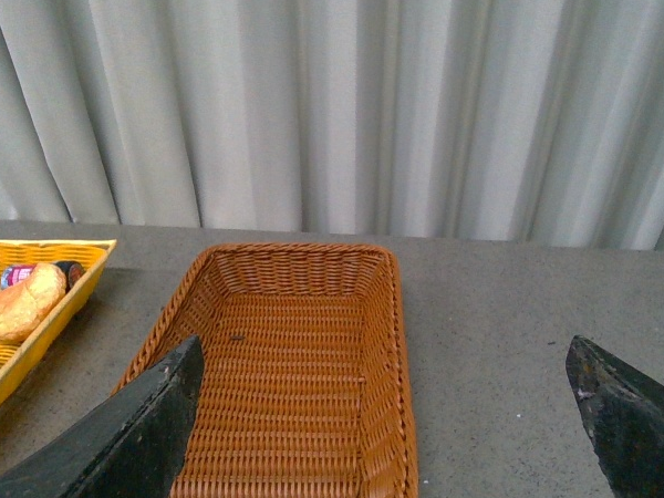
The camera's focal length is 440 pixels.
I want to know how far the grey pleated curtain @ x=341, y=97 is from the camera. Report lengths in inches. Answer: 24.6
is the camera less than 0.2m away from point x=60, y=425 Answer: No.
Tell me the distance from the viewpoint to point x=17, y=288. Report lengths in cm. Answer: 49.8
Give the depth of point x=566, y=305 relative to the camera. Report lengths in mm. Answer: 559
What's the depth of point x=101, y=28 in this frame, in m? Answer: 0.573
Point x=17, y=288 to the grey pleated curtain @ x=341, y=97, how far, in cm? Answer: 46.7
